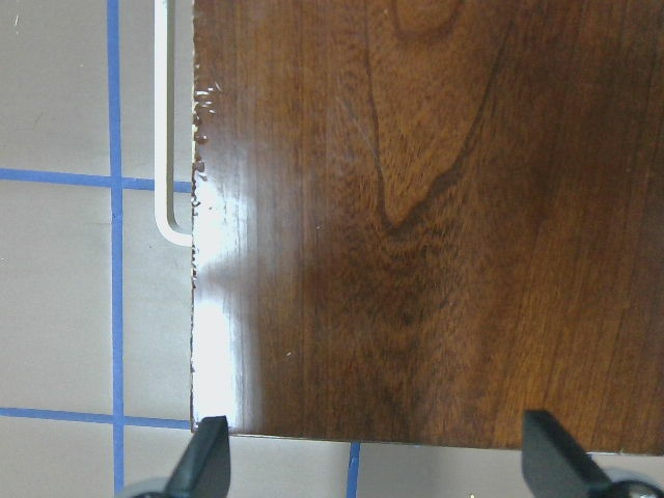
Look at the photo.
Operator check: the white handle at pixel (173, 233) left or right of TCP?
left
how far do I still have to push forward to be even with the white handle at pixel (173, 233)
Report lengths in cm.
14
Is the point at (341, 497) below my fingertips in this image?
yes
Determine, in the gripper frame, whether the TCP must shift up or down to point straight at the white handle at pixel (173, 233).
up
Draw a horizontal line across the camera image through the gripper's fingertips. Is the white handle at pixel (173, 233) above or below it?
above
